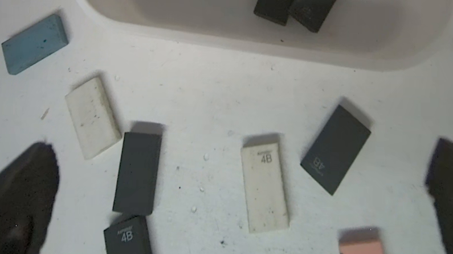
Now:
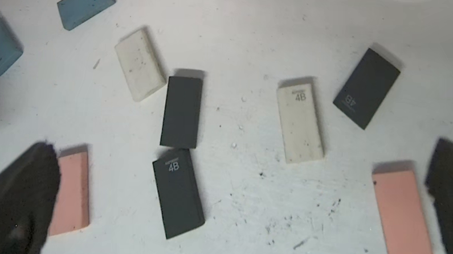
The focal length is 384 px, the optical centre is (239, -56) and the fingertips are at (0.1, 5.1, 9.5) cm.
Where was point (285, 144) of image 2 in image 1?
[249, 211]
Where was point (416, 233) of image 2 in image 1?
out of view
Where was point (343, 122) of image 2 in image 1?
[311, 185]
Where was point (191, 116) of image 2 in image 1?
[148, 177]
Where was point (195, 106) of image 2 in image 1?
[153, 165]
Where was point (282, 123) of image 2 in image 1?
[246, 186]
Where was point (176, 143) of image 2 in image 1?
[130, 209]
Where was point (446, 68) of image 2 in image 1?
[418, 128]
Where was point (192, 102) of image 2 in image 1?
[149, 161]
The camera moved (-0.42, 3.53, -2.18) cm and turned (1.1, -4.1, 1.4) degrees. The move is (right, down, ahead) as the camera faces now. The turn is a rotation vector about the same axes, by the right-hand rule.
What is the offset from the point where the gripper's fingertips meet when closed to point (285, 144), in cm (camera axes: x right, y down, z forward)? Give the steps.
Match in image 1: (249, 211)
Lens distortion: small
Corrected for the turn = (249, 211) rotated by (-1.1, 4.1, -1.4) degrees = (284, 223)
Disparity in y = 223 - 144 = 79 px
Pixels from centre = 223 - (-56) = 279 px
Depth = (focal length * move down - pixels from centre * move ahead) / disparity = (384 * 3.53 - 279 * (-2.18)) / 79 = (1355.52 - (-608.22)) / 79 = 1963.74 / 79 = 24.9 cm
Right of the camera ≈ 3.0 cm
Down from the camera ≈ 12.1 cm
Offset = (right, down, depth) - fingertips = (3.0, 12.1, 24.9) - (0.1, 5.1, 9.5) = (2.9, 7.0, 15.4) cm
Between the fingers? no
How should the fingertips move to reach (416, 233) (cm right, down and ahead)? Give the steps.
Match in image 1: out of view, so can't triangulate
Depth ≈ 22.7 cm
Right of the camera ≈ 10.4 cm
Down from the camera ≈ 16.0 cm
Offset = (right, down, depth) - fingertips = (10.4, 16.0, 22.7) - (0.1, 5.1, 9.5) = (10.3, 10.9, 13.2) cm
Between the fingers? no
